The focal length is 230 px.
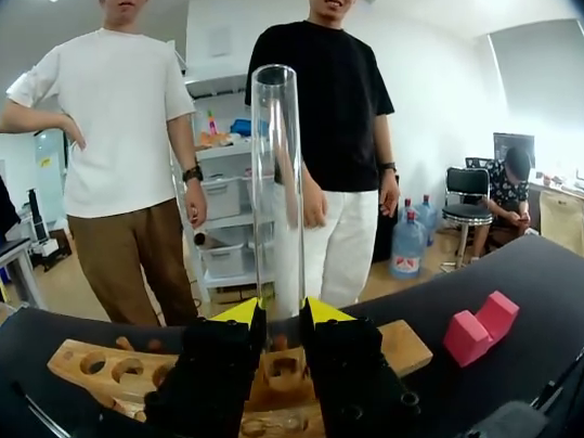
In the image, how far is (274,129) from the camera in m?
0.10

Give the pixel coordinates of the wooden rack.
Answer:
(99,369)

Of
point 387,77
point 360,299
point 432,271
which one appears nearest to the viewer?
point 360,299

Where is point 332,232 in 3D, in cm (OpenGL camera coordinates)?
(13.3, -4.5, -75.7)

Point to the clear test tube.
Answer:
(278, 181)

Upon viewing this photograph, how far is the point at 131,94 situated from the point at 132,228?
38.4 centimetres

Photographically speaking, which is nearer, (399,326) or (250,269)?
(399,326)

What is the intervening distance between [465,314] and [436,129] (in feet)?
7.58

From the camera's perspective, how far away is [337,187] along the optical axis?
693mm

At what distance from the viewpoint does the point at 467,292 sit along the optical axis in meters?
0.23

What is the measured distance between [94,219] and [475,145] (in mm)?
3047

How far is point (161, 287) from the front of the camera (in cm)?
67.0

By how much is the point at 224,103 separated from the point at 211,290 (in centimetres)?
142.6

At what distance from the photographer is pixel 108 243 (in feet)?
1.52

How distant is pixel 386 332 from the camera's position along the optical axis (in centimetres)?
11.0

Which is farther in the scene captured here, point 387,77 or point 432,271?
point 387,77

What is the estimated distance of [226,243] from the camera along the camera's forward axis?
145.0cm

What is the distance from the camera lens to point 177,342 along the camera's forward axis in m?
0.20

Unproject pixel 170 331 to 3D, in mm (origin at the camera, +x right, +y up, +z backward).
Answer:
(-141, -131, -217)
